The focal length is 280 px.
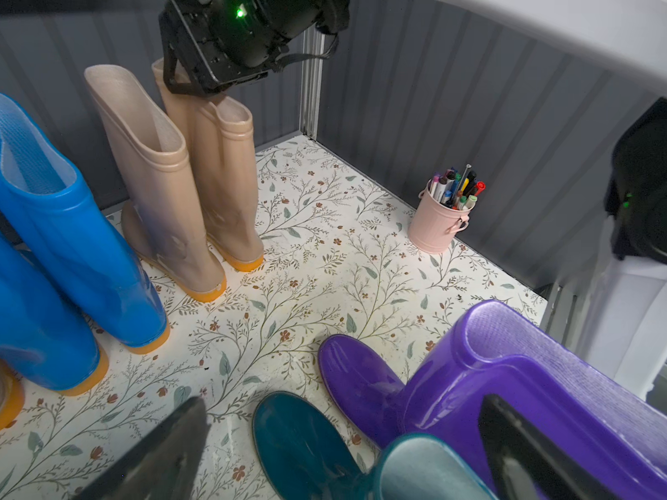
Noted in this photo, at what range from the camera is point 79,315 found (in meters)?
0.339

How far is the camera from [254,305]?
1.496ft

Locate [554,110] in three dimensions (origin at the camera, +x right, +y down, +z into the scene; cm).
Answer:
(36.1, -21.3, 44.7)

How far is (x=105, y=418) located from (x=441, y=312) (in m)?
0.498

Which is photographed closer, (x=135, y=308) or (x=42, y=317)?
(x=42, y=317)

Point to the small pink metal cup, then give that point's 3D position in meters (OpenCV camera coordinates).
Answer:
(435,229), at (0.198, -0.036, 0.537)

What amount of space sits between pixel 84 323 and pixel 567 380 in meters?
0.471

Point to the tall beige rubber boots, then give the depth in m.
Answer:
(161, 194), 0.273 m

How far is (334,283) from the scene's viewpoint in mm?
502

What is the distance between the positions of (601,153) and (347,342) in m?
0.486

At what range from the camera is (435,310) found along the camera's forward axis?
0.499m

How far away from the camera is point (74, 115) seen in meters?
0.449

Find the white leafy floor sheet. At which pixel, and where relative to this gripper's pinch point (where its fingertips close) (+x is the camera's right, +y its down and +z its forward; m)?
(330, 276), offset (-0.008, -0.004, 0.416)

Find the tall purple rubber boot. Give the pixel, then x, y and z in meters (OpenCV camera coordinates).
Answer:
(439,389), at (0.078, 0.096, 0.204)

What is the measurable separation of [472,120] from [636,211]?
0.433 meters

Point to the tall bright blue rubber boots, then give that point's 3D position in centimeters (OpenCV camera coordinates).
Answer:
(71,242), at (-20.4, -0.5, 22.3)

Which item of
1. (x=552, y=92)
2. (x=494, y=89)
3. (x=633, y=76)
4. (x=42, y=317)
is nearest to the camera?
(x=633, y=76)

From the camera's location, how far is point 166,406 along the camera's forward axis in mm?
356

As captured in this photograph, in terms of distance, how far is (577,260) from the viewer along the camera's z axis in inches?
20.87

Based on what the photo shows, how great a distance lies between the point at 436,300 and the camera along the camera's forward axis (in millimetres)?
510

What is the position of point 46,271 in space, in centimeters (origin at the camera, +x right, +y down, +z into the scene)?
(-30.9, 2.2, 31.0)

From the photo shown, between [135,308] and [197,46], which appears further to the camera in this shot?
[135,308]
